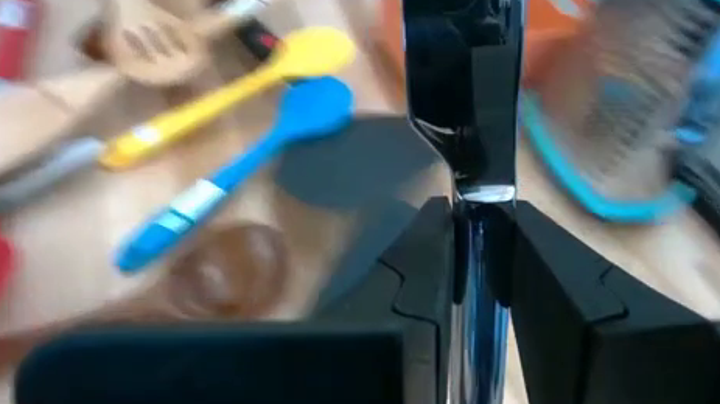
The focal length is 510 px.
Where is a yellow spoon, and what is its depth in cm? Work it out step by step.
Pixel: (314, 52)
Edges: (105, 148), (347, 37)
Size in the image = √((347 - 105)² + (148 - 37)²) = 266 px
Actual size ≈ 19.6 cm
Depth = focal length · actual size / size in the image = 510 · 19.6 / 266 = 37.6 cm
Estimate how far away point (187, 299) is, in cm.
26.9
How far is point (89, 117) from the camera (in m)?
0.352
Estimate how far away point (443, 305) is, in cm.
7.2
